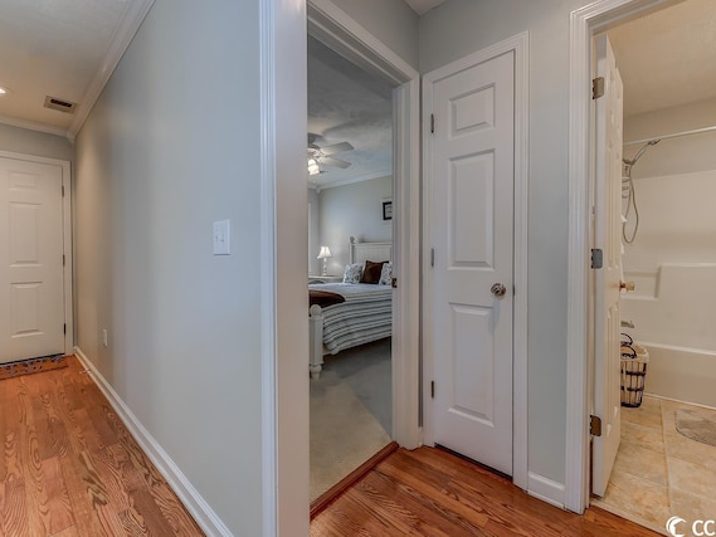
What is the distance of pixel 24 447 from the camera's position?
172cm

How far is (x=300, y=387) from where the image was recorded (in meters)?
0.97

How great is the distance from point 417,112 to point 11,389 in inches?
144

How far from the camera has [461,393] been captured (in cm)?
168

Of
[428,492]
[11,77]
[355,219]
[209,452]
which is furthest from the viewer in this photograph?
[355,219]

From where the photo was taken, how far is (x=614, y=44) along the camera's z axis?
1.94 meters

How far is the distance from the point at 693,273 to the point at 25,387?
5.31 meters

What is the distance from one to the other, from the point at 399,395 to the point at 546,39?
180 centimetres

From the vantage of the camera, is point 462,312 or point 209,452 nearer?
point 209,452

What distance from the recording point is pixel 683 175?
2.60 m

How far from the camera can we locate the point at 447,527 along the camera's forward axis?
1261 mm

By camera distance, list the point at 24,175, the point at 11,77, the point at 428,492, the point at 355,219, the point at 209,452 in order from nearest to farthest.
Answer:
the point at 209,452 < the point at 428,492 < the point at 11,77 < the point at 24,175 < the point at 355,219

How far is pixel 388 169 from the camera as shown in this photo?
5.30 meters

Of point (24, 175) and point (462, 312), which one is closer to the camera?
point (462, 312)

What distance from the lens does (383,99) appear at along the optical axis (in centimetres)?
290

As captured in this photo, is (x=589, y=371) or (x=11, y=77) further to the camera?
(x=11, y=77)

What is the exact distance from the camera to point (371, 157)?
15.5 ft

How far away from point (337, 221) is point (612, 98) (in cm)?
499

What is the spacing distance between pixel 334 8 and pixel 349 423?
7.16 ft

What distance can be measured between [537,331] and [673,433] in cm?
142

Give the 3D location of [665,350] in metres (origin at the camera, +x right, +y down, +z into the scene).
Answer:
(2.31, 0.62, 2.52)

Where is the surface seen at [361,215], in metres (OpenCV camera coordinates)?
(0.05, -0.96, 5.86)

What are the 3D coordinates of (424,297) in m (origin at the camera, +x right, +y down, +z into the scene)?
(0.36, 0.16, 1.79)
